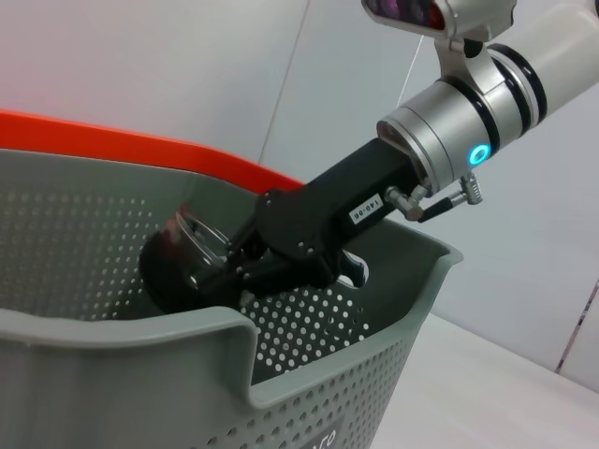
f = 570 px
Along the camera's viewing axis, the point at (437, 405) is 61.9 centimeters out.
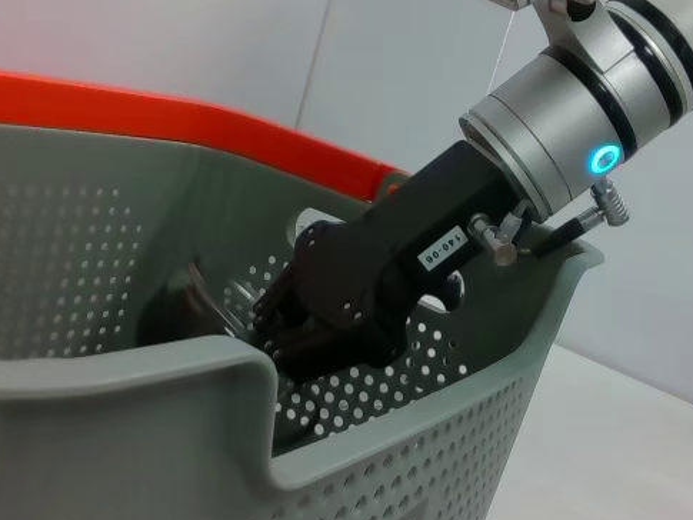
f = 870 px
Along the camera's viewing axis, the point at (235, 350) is 16.4 centimeters out.
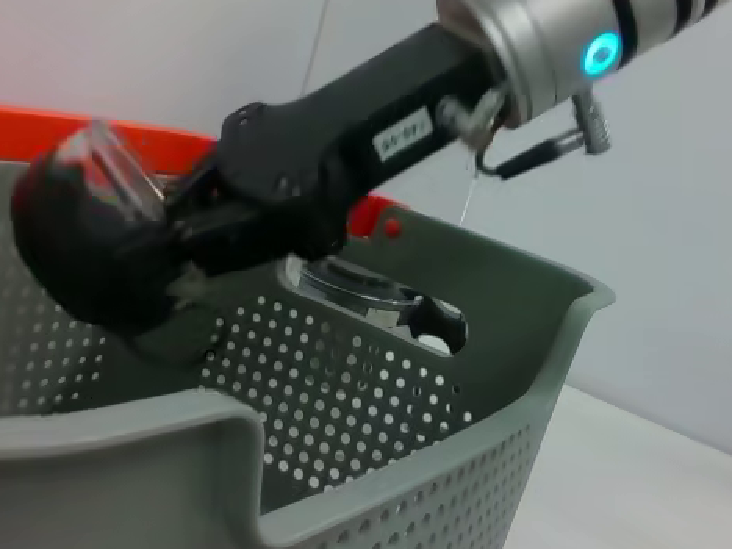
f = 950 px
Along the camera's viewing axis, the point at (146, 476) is 16.6 centimeters out.
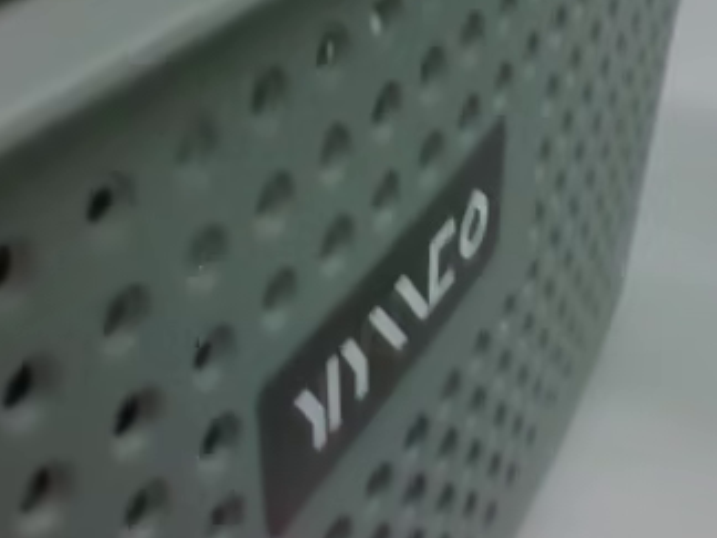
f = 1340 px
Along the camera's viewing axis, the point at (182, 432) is 11.6 centimeters out.
